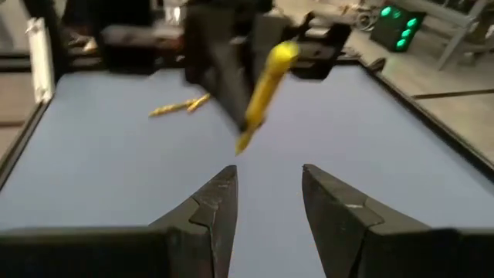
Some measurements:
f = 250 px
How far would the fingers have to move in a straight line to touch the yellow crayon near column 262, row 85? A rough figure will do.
about 44 millimeters
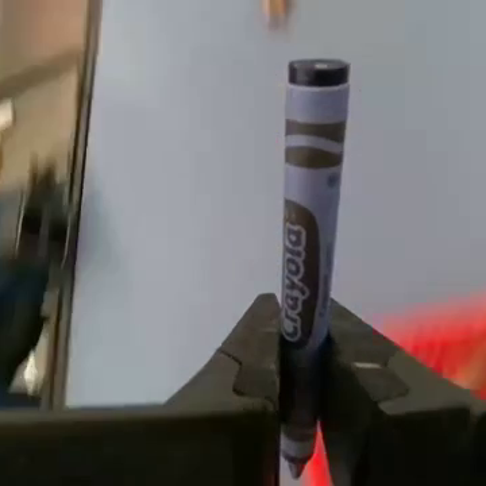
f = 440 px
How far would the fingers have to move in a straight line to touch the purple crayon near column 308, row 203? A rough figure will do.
about 46 millimeters
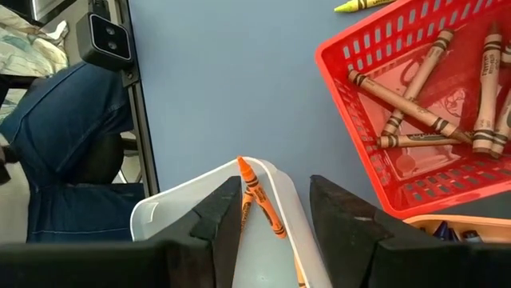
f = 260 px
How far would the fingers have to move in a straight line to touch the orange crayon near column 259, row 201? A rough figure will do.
about 80 millimeters
